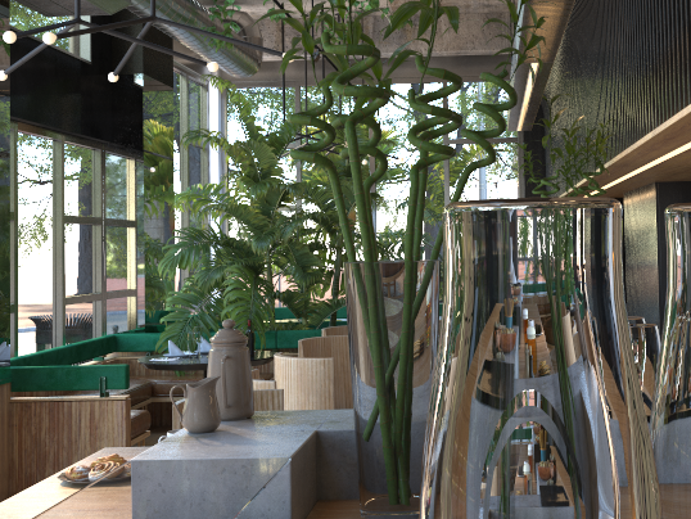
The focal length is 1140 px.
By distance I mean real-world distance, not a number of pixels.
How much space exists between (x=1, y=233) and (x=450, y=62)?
318 inches

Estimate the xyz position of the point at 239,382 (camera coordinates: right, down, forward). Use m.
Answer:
(-0.24, 0.29, 2.74)

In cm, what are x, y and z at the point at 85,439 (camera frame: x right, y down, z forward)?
(-171, 119, 790)

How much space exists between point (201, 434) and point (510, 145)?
41.0ft

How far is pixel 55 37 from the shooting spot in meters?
5.67

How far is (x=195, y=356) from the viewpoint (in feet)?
29.8

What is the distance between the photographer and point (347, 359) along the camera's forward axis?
6.30m

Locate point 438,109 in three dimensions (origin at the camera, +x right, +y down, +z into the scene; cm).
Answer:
(18, -29, 220)

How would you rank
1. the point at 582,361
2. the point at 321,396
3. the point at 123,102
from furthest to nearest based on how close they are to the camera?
the point at 123,102, the point at 321,396, the point at 582,361

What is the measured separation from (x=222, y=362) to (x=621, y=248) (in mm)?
2254

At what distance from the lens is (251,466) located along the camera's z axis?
7.08 feet

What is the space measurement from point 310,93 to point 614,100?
903cm

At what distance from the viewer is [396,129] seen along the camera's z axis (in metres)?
14.9

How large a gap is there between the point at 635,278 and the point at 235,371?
24.3 feet

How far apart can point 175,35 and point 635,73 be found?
5.73 metres

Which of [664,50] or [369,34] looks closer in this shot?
[664,50]

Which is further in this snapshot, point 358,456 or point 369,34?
point 369,34

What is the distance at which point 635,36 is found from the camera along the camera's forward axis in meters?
5.28

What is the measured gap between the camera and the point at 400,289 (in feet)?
7.45

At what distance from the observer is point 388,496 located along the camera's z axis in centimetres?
230

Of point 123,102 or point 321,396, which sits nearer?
point 321,396

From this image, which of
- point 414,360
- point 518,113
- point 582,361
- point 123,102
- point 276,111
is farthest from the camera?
point 276,111

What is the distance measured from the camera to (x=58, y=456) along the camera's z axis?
7.93 metres
